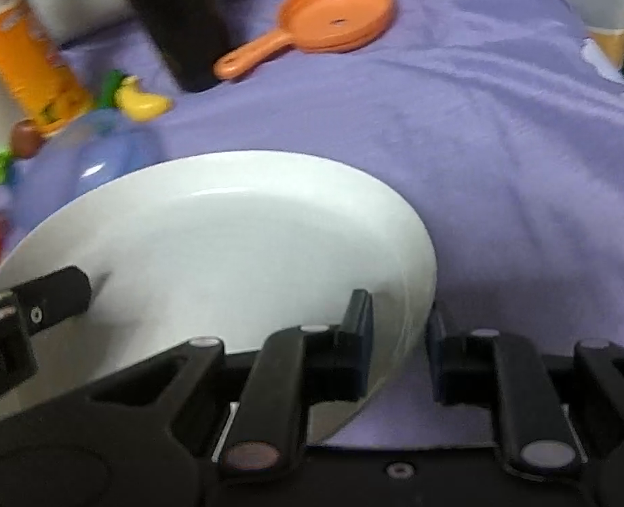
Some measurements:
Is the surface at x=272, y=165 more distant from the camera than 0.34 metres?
no
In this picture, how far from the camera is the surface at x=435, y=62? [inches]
12.4
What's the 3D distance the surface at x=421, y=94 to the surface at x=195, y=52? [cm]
17.5
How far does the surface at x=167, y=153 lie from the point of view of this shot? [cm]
34.7
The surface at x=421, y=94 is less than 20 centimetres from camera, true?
no
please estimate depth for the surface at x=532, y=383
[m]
0.072
